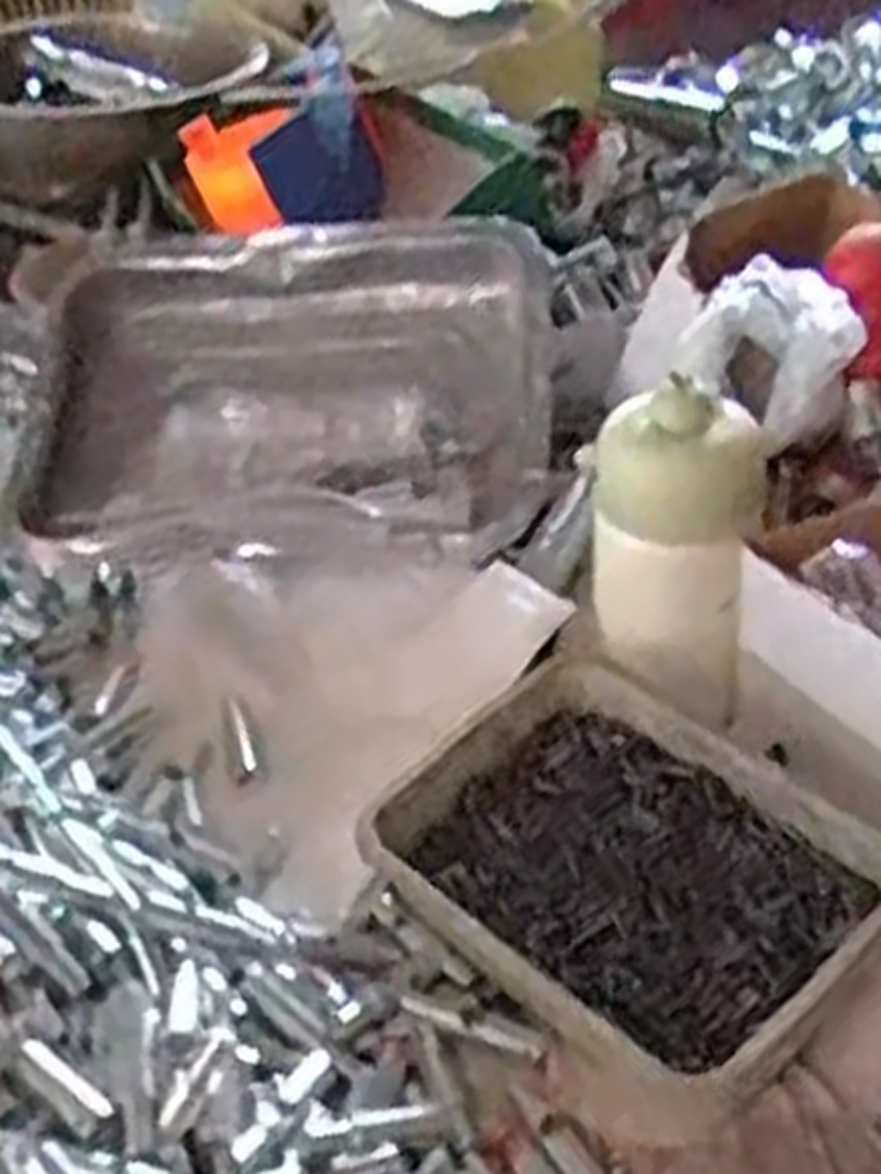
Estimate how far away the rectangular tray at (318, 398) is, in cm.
76.2
